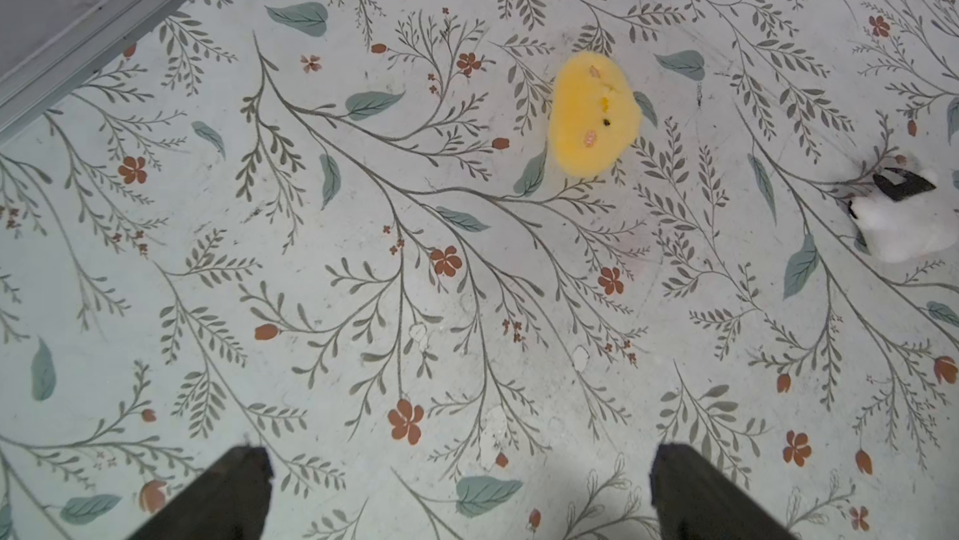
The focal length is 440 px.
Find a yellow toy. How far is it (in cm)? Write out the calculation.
Position in the image: (595, 115)
Edge pixels: (589, 176), (602, 55)
Apparent size = sqrt((602 - 589)^2 + (176 - 55)^2) = 122 px
Actual size: about 6.0 cm
Distance from the camera = focal length * actual size / apparent size = 440 * 6.0 / 122 = 21.6 cm
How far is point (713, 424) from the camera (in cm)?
22.6
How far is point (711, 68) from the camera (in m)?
0.26
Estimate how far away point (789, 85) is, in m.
0.27
